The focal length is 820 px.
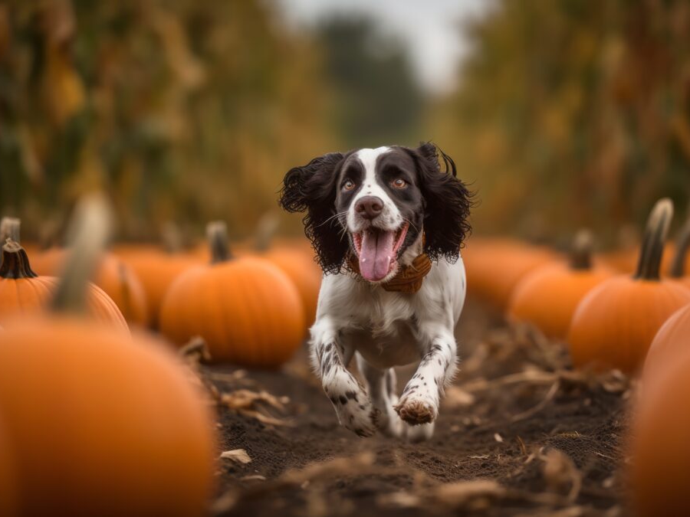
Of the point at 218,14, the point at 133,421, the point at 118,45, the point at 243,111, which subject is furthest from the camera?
the point at 243,111

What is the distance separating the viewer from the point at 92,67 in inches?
379

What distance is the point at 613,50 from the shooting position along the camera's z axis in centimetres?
1081

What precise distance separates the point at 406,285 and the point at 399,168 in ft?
1.85

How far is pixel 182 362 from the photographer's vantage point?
4.53 meters

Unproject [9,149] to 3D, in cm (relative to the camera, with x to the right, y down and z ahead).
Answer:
(-317, -103, 783)

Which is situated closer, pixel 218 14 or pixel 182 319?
pixel 182 319

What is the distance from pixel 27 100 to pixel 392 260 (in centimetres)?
586

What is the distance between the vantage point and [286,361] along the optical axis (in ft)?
19.8

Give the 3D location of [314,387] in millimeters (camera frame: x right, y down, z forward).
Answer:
(-218, 934, 5945)

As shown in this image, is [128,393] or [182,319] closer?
[128,393]

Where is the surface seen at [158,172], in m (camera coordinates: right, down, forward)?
(-2.41, -1.11, 10.66)

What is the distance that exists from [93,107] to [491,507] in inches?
310

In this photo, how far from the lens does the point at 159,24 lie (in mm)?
10938

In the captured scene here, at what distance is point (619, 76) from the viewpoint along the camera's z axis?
34.9 ft

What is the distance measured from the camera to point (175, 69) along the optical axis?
1094cm

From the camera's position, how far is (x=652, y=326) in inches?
183

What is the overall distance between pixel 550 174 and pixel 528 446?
1248cm

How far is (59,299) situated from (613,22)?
35.7 feet

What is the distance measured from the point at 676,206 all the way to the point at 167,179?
6314mm

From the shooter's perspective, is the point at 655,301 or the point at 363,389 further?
the point at 655,301

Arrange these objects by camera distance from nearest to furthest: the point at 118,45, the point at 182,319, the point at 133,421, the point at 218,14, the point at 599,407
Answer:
1. the point at 133,421
2. the point at 599,407
3. the point at 182,319
4. the point at 118,45
5. the point at 218,14

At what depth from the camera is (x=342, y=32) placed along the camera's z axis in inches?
2505
